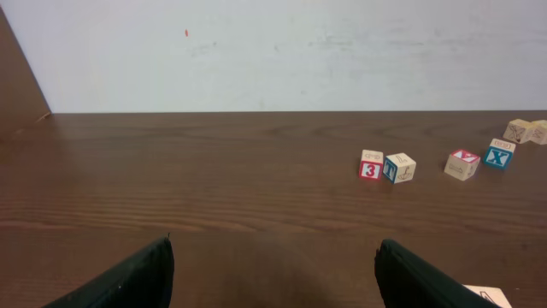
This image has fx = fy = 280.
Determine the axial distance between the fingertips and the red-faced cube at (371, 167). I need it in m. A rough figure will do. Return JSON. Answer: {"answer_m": 0.27}
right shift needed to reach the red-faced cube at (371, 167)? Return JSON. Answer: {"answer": true}
